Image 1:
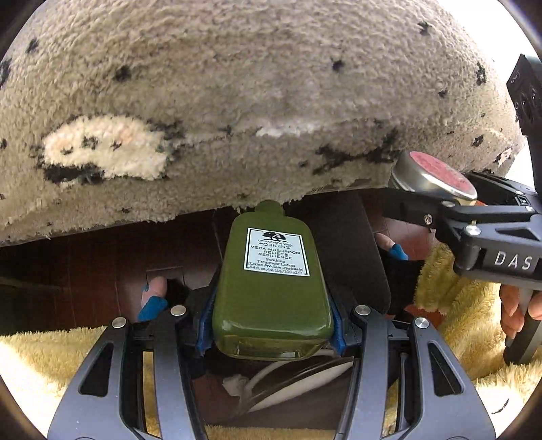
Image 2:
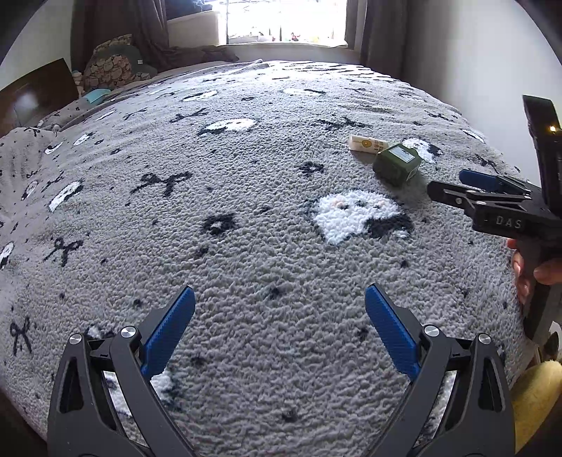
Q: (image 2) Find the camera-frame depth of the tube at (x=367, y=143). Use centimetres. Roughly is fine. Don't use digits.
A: Twenty-four centimetres.
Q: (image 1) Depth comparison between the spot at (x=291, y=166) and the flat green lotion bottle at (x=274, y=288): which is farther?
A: The spot at (x=291, y=166).
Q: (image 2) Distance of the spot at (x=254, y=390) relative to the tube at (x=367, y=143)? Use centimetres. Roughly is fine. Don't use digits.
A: Twenty-eight centimetres.
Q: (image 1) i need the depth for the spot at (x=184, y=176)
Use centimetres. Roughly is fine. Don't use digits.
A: Thirteen centimetres.
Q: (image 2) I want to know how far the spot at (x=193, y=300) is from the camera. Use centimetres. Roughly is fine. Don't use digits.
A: Eleven centimetres.
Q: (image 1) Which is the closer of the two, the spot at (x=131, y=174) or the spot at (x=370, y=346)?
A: The spot at (x=370, y=346).
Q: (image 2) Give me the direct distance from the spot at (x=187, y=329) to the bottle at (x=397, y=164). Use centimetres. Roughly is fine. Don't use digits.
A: Twenty-four centimetres.
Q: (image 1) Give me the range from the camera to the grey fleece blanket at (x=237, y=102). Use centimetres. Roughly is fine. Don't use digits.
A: Nine centimetres.
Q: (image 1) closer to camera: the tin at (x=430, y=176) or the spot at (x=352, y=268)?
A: The tin at (x=430, y=176).
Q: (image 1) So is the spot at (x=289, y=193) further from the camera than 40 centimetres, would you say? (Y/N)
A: N.
